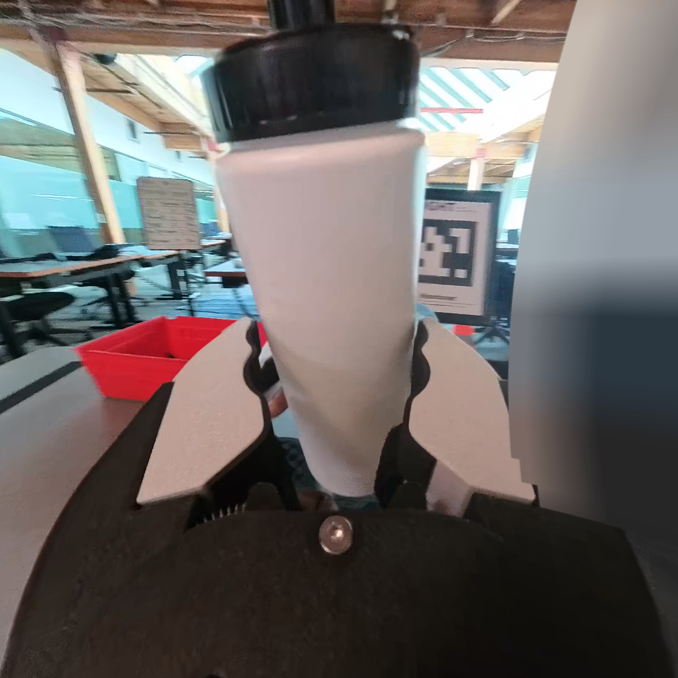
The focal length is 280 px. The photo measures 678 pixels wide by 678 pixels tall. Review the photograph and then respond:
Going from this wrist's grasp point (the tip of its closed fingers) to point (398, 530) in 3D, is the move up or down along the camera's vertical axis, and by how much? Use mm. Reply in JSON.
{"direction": "down", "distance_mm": 43}

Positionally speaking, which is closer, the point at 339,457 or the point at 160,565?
the point at 160,565

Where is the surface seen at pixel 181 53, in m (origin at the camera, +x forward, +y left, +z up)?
(3.337, 1.850, 3.353)

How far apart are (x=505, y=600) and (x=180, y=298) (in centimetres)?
476.9

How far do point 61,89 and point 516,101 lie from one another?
6445 mm

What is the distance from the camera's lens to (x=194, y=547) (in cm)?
4.8

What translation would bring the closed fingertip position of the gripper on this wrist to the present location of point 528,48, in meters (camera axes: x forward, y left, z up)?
(3.208, -2.233, 3.412)

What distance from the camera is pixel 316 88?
0.209 feet

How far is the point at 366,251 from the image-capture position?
8.3 centimetres

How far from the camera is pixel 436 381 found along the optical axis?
0.288 ft

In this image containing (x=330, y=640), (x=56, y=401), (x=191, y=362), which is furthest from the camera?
(x=56, y=401)

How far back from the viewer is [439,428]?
0.240ft

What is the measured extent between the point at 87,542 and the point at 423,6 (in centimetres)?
487.6

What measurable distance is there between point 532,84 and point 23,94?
7.425 metres

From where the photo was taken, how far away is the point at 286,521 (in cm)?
5.1

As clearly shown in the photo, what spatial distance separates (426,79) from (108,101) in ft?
17.397

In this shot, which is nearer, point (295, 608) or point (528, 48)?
point (295, 608)

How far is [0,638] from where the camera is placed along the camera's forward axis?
0.222 meters

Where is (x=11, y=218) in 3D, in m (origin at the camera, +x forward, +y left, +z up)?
(4.002, 4.608, 1.701)

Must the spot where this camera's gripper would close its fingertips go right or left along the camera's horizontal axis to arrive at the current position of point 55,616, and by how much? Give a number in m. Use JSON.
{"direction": "left", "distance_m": 0.043}

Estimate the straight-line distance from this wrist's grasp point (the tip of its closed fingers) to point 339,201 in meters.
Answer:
0.074

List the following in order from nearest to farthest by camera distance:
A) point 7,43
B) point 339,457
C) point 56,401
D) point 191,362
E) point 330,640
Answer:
point 330,640
point 191,362
point 339,457
point 56,401
point 7,43

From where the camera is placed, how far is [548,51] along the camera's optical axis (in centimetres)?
336.9

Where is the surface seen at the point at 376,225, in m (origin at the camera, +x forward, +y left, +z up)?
(0.080, -0.010, 0.032)

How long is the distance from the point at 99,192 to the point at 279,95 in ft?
16.962

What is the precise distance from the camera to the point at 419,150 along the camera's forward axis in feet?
0.250

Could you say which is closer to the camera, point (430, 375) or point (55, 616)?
point (55, 616)
